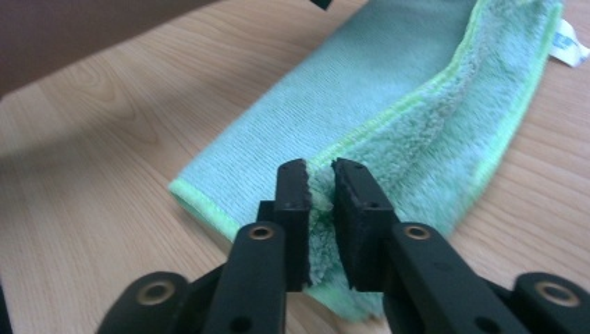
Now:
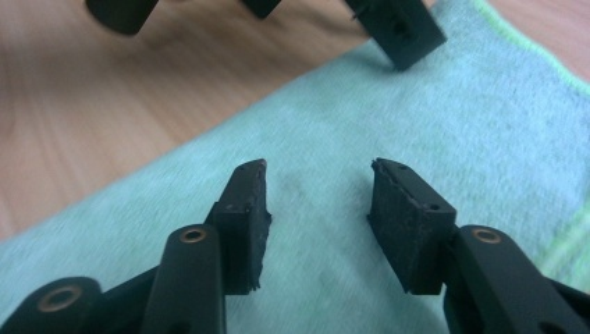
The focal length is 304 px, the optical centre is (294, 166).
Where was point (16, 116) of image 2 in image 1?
[158, 133]
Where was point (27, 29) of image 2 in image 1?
[145, 82]
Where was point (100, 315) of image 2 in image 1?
on the gripper
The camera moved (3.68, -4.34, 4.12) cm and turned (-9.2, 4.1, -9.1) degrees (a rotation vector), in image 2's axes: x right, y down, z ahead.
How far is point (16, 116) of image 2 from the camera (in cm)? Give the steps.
In image 1: (158, 133)
Lens distortion: small
Corrected for the turn = (158, 133) rotated by (9.2, -4.1, 9.1) degrees = (137, 55)
Parallax in x = 137 - 16 = 121 px
Pixels from centre = 137 - 294 = -157 px
Depth = (focal length · move right - pixels from centre · move ahead) / parallax = (304 · 3.68 - (-157) · 4.12) / 121 = (1118.72 - (-646.84)) / 121 = 1765.56 / 121 = 14.6 cm
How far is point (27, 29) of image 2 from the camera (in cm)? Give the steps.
In image 1: (145, 82)
Lens distortion: small
Corrected for the turn = (145, 82) rotated by (9.2, -4.1, 9.1) degrees = (127, -5)
Parallax in x = 127 - 27 = 100 px
Pixels from centre = 127 - 294 = -167 px
Depth = (focal length · move right - pixels from centre · move ahead) / parallax = (304 · 3.68 - (-167) · 4.12) / 100 = (1118.72 - (-688.04)) / 100 = 1806.76 / 100 = 18.1 cm
